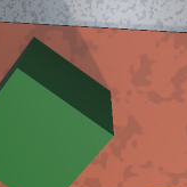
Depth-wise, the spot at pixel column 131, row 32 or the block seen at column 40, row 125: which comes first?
block seen at column 40, row 125
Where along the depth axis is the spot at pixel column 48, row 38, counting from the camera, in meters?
0.176
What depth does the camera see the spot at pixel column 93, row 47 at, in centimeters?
17.7
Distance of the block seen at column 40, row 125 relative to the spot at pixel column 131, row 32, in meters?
0.056
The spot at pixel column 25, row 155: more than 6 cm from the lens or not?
Yep.
